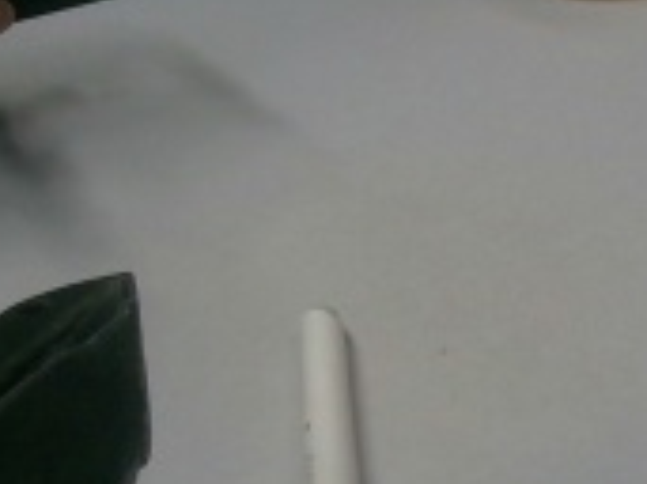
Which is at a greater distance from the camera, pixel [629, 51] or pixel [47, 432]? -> pixel [629, 51]
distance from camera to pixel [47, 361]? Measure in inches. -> 3.1
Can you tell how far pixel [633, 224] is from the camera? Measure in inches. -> 10.5
